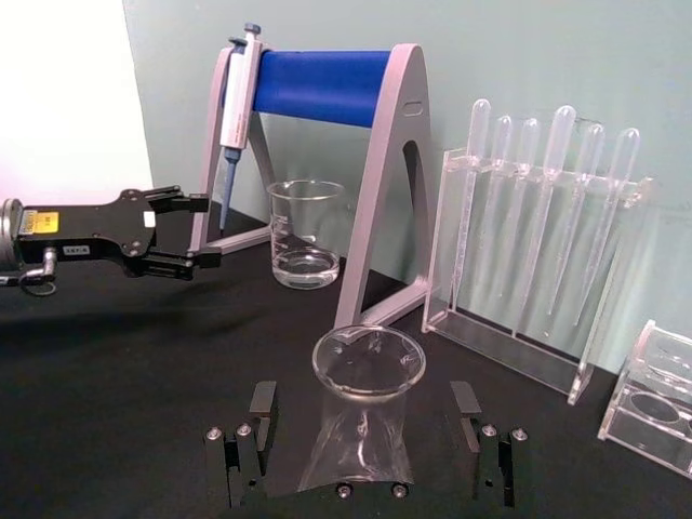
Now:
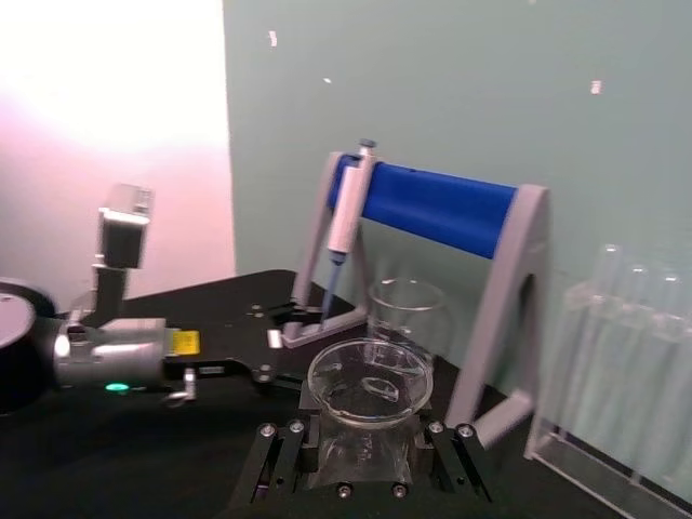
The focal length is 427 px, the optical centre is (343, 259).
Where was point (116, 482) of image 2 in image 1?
out of view
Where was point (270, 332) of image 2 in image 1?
[146, 213]
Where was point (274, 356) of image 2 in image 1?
[147, 233]
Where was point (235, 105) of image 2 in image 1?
[134, 26]
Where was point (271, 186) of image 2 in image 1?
[181, 112]
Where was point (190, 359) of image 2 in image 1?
[48, 237]
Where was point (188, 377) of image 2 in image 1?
[47, 256]
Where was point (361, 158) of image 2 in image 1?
[246, 43]
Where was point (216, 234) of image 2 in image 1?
[130, 172]
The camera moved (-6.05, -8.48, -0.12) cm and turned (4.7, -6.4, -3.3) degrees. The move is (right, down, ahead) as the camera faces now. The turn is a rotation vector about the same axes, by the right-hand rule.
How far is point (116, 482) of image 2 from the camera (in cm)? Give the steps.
Match in image 1: out of view, so can't triangulate
Depth by eye: about 38.0 cm
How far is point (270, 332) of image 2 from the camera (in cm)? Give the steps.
Match in image 1: (146, 213)
Lens distortion: small
Without the rotation = (146, 213) rotated by (-4.7, 6.4, 3.3) degrees = (204, 240)
Shift in y = 240 - 332 = -92 px
Pixels from centre = 240 - 259 = -19 px
Depth = (focal length * move down - pixels from centre * move ahead) / shift = (427 * (-8.48) - (-19) * (-0.12)) / (-92) = (-3620.96 - 2.28) / (-92) = -3623.24 / (-92) = 39.4 cm
